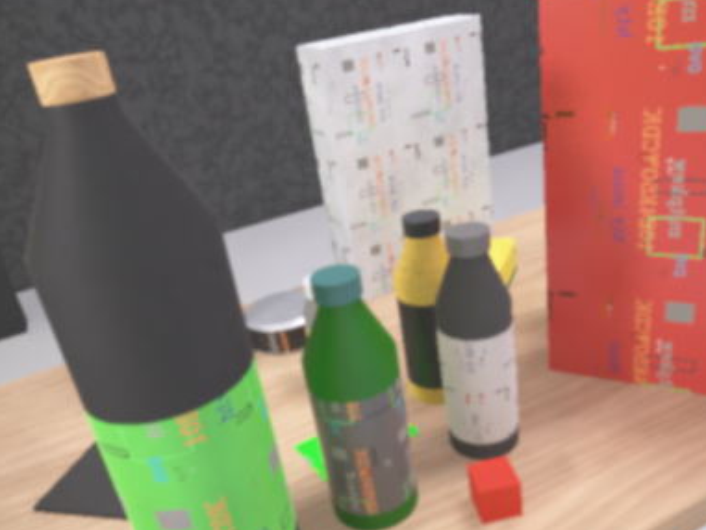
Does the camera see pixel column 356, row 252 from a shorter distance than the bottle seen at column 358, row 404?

No.

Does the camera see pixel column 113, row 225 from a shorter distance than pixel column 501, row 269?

Yes.

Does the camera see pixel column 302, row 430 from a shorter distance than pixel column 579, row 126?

No.

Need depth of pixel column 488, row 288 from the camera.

Close to 42.6 cm.

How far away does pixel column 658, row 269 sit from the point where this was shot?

Around 47.8 cm.

